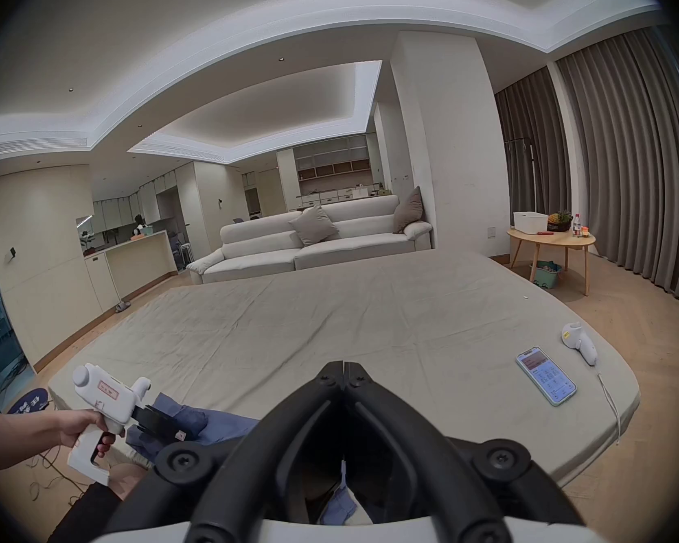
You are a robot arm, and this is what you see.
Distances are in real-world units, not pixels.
Straight-line distance, pixel (431, 310) to pixel (451, 155): one hundred sixty-six centimetres.
Pixel (473, 298) and pixel (230, 215) sit about six hundred fifty-six centimetres from each other.
The camera is separated from pixel (451, 155) by one hundred sixty-seven centimetres.
